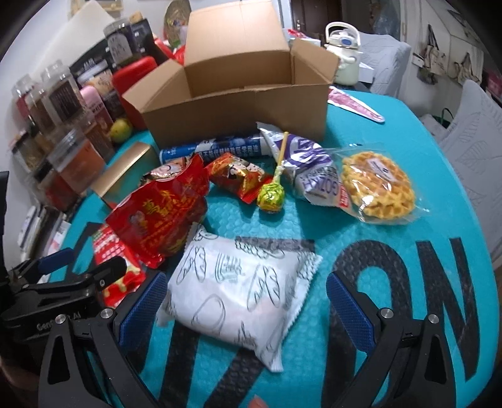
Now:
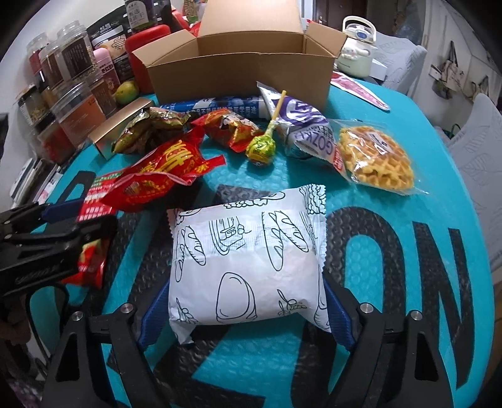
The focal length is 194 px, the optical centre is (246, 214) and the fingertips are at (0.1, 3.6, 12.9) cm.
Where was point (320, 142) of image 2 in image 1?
[326, 186]
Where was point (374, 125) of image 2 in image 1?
[373, 149]
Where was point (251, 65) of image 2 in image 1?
[247, 102]
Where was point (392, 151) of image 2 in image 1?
[393, 177]
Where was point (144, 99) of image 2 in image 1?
[142, 144]
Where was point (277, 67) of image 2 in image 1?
[274, 102]
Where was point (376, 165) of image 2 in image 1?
[380, 197]
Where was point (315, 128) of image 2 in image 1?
[321, 171]
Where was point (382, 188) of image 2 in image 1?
[387, 218]
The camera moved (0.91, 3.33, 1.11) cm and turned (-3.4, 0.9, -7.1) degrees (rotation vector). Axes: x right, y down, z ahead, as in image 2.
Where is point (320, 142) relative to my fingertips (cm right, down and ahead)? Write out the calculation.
Match in image 1: (326, 186)
Lens distortion: too large to triangulate
Depth ~ 14.0 cm
Right of the camera ~ 5.9 cm
Down from the camera ~ -5.7 cm
Offset = (right, down, depth) - fingertips = (5.9, -5.7, 14.0) - (0.1, 3.6, 12.9) = (5.8, -9.3, 1.1) cm
Would closing now pinch that exact spot? no
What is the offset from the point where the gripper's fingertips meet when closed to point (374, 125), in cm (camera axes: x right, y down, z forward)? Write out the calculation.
Match in image 1: (373, 149)
Lens distortion: too large to triangulate
Depth ~ 21.1 cm
Right of the camera ~ 18.2 cm
Down from the camera ~ -12.6 cm
Offset = (right, down, depth) - fingertips = (18.2, -12.6, 21.1) - (0.1, 3.6, 12.9) = (18.1, -16.2, 8.2) cm
Would closing now pinch that exact spot? no
